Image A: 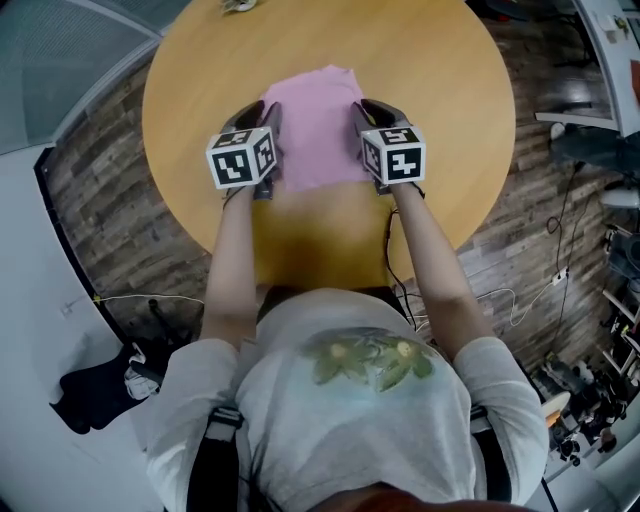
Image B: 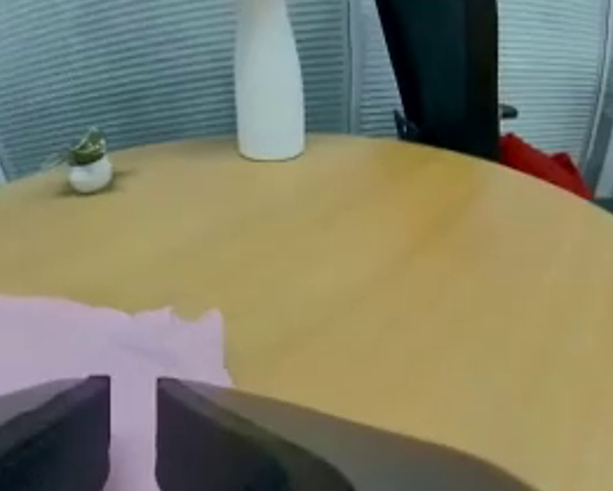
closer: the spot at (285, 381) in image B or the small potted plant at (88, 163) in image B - the spot at (285, 381) in image B
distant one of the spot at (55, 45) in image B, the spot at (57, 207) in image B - the spot at (55, 45) in image B
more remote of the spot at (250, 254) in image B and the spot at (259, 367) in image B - the spot at (250, 254) in image B
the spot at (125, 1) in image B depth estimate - 0.645 m
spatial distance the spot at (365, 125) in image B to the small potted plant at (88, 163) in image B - 0.846 m
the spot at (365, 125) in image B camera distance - 1.037 m
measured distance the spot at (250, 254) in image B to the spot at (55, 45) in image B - 0.802 m
